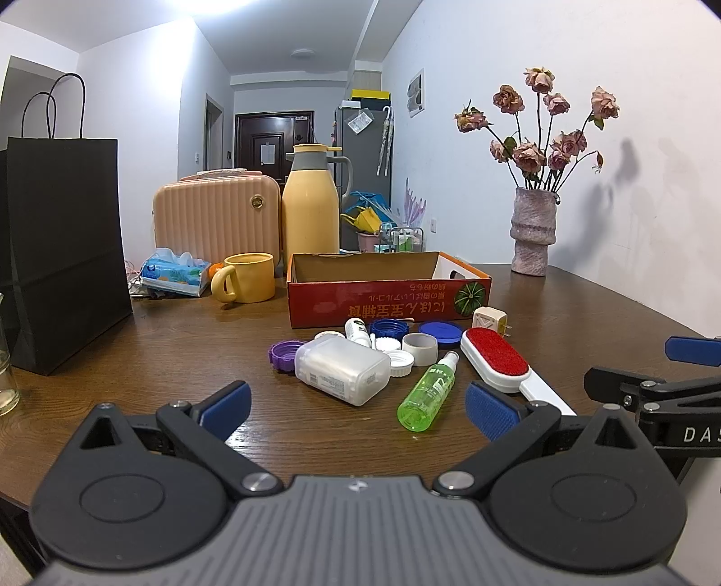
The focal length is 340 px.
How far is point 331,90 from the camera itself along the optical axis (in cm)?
419.8

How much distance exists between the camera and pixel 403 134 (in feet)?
8.752

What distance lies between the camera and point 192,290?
24.06 inches

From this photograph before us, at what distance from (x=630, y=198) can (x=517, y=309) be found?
509mm

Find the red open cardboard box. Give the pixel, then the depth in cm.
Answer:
(387, 295), 49.5 cm

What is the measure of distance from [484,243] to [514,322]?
110.4 cm

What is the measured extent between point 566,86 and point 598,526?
1.239 metres

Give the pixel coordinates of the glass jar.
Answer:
(7, 378)

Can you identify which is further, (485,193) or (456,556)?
(485,193)

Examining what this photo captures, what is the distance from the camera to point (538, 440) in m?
0.073

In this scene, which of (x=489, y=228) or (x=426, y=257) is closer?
(x=426, y=257)

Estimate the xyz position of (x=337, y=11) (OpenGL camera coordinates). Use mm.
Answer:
(-200, 2679, -2262)

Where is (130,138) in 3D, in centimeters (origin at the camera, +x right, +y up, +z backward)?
(-202.7, 144.2, -222.6)

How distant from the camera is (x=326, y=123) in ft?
14.296

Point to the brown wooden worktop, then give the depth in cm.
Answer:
(180,360), 38.5 cm

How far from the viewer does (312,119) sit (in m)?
4.317

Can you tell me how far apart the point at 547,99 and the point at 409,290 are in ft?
1.890

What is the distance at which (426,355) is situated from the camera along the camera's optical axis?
0.390 meters

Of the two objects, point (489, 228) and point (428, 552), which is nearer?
point (428, 552)

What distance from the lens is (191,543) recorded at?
0.038 m
